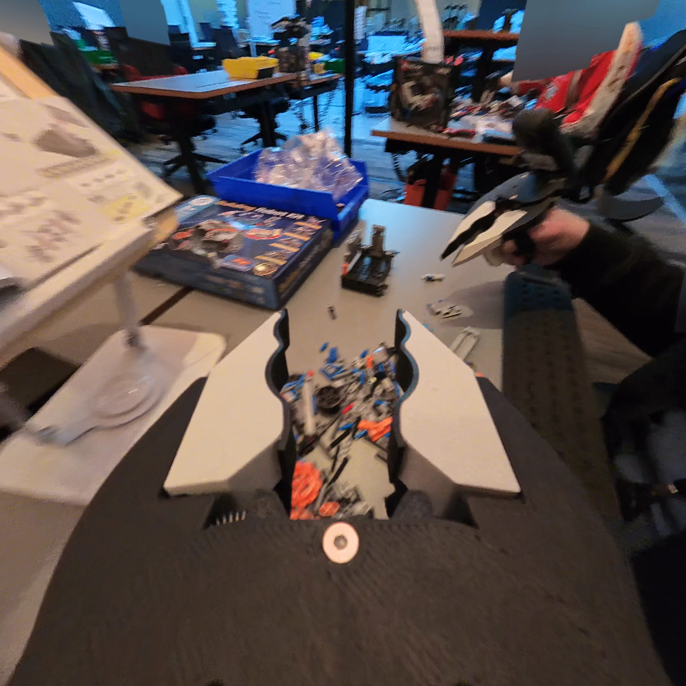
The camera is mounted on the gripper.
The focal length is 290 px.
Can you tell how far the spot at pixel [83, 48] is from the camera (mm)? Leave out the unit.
3076

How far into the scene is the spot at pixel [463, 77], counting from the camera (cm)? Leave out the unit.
418.1

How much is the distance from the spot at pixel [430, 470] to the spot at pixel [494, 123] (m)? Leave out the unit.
2.202

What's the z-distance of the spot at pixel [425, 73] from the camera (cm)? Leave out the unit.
144.2

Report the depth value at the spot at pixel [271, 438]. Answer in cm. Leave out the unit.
7.2

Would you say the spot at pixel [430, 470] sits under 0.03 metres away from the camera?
no

